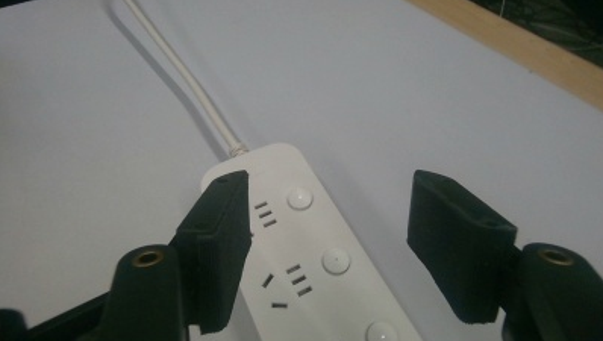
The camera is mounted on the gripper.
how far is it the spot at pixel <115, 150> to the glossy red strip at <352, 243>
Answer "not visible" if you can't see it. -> not visible
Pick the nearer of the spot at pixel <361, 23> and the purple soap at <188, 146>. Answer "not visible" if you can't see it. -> not visible
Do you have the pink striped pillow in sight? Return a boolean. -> false
